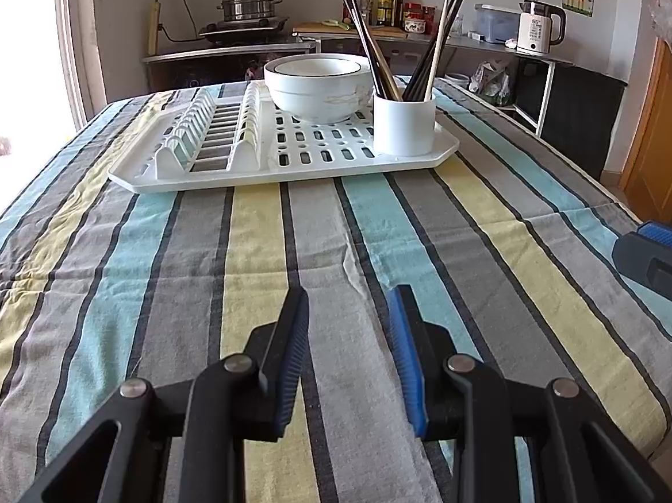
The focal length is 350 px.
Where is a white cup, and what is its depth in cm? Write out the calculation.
Location: (404, 127)
Edges: (373, 125), (434, 128)
Size in the image = √((434 - 373)² + (128 - 125)²) = 61 px
Actual size ≈ 6.3 cm
Distance from the camera = focal length × actual size / size in the image = 350 × 6.3 / 61 = 36.1 cm
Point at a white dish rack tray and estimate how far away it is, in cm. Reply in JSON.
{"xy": [210, 143], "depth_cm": 39.9}
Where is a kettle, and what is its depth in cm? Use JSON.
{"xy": [536, 23], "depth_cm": 114.3}
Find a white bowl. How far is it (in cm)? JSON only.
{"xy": [322, 88], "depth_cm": 39.2}
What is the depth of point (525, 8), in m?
1.160
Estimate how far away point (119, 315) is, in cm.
18.8
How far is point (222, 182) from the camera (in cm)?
30.5
